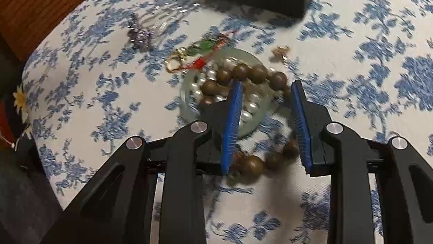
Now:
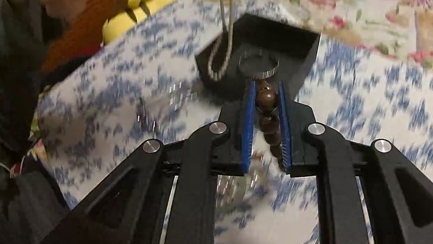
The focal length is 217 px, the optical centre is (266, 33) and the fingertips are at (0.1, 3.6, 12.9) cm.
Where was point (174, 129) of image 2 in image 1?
[172, 40]
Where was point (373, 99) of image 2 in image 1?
out of view
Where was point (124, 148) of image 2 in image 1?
[110, 75]
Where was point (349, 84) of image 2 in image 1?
out of view
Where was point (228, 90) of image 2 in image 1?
out of view
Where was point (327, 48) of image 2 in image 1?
out of view
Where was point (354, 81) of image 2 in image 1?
out of view
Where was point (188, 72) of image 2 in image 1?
out of view
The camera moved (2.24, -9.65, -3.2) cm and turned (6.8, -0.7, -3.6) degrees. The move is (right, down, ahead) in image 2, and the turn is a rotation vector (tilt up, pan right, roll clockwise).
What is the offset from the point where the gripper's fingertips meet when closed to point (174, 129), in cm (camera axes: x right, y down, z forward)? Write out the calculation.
Same point in image 1: (172, 40)
Lens distortion: too large to triangulate
Depth by eye ≈ 24.1 cm
Right of the camera ≈ -11.9 cm
Down from the camera ≈ 12.3 cm
From the fingertips = (right, down, depth) - fingertips = (-11.9, 12.3, 24.1) - (0.1, 3.6, 12.9) = (-12.0, 8.7, 11.2) cm
Would closing now pinch that exact spot? no
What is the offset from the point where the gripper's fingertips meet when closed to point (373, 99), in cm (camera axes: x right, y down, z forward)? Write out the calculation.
Same point in image 1: out of view, so can't triangulate
Depth by eye ≈ 27.2 cm
Right of the camera ≈ 15.3 cm
Down from the camera ≈ 9.4 cm
From the fingertips = (right, down, depth) - fingertips = (15.3, 9.4, 27.2) - (0.1, 3.6, 12.9) = (15.2, 5.8, 14.3) cm
Would closing now pinch that exact spot? no
